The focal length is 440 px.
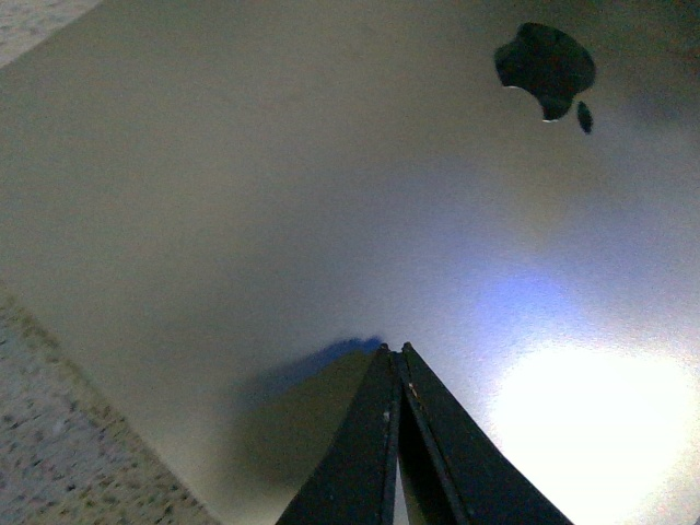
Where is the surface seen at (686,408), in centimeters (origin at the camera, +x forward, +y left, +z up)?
(10.9, -8.5, -3.5)

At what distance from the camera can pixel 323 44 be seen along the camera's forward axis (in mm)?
125

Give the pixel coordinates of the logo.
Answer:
(547, 68)

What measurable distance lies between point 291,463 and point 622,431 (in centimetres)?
8.1

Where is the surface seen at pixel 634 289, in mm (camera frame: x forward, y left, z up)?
(115, -76, -5)

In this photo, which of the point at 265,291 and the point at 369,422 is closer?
the point at 369,422

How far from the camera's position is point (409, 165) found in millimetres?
118

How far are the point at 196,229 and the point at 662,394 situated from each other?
12.5 centimetres

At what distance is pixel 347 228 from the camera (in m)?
0.113

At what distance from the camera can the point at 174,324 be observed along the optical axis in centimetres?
10.5

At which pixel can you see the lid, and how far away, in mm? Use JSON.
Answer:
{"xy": [275, 197], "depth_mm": 113}

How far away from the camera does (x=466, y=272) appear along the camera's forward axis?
0.112 m

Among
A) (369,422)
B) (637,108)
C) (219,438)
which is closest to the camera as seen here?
(369,422)

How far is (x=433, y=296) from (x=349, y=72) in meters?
0.068

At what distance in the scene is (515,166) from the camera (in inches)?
4.72

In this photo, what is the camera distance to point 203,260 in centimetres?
10.8

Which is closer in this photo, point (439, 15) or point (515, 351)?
point (515, 351)

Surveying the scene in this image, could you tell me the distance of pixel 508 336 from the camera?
0.109 m

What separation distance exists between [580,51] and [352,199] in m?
0.086
